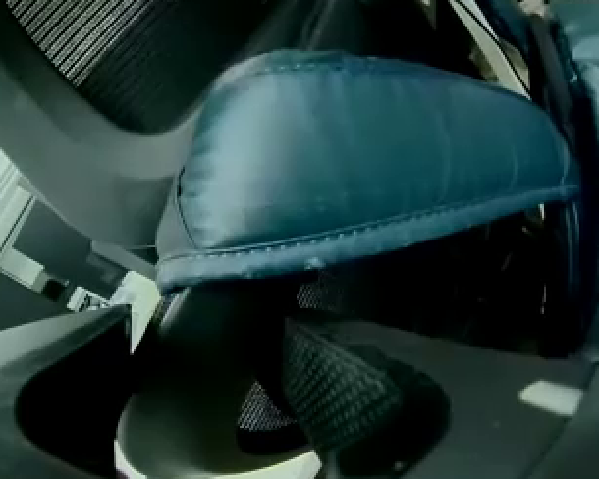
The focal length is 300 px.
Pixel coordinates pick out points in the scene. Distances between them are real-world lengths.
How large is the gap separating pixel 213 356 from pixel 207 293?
21 mm

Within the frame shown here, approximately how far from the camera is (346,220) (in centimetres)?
8.9

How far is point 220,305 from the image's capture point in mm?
91

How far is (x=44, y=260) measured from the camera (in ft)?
2.144

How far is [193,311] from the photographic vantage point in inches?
3.47

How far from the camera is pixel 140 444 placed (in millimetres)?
80

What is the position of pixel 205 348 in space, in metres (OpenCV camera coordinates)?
(-0.027, 0.035, 0.090)

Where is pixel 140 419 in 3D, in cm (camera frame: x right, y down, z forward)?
(-4.5, 6.0, 8.2)

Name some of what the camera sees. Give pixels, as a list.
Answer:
- blue cushion [381,154]

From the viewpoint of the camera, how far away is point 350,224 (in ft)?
0.294

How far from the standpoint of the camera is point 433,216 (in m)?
0.096

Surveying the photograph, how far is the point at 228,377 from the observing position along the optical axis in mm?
94
